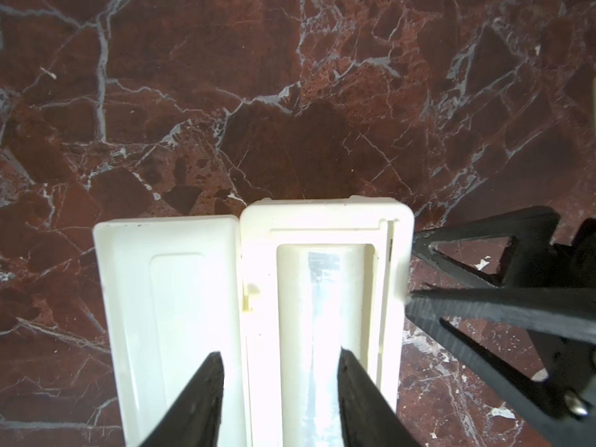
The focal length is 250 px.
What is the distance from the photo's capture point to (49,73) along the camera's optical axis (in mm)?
174

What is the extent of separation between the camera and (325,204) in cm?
13.5

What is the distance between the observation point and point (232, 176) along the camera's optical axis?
203 millimetres

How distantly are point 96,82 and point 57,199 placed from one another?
9.4 cm

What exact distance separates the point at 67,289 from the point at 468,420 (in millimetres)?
407

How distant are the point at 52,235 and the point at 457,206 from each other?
0.346 metres

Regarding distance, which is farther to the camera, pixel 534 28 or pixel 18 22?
pixel 534 28

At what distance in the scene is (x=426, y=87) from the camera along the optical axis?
0.207 meters

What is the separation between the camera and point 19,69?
171mm

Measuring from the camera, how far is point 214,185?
0.203 m

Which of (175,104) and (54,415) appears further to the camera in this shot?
(54,415)

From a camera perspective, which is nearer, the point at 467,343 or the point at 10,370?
the point at 467,343

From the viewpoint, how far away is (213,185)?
0.664 feet

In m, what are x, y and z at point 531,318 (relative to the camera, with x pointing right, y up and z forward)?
(0.093, -0.035, 0.107)

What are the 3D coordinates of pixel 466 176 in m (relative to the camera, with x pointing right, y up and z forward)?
(0.142, 0.038, 0.225)

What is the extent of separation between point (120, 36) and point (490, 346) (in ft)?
1.338

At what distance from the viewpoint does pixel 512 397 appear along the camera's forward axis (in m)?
0.118

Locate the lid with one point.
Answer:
[175,309]

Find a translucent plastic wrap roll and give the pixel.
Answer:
(323, 309)
